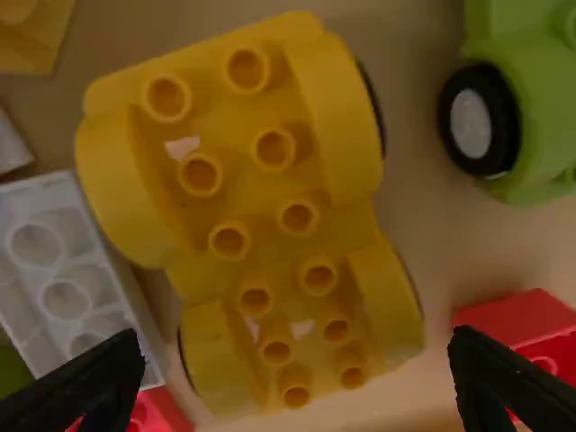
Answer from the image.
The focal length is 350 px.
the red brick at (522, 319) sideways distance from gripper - right by 7.0 cm
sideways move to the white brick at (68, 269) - left by 5.9 cm
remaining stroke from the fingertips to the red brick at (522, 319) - 1.4 cm
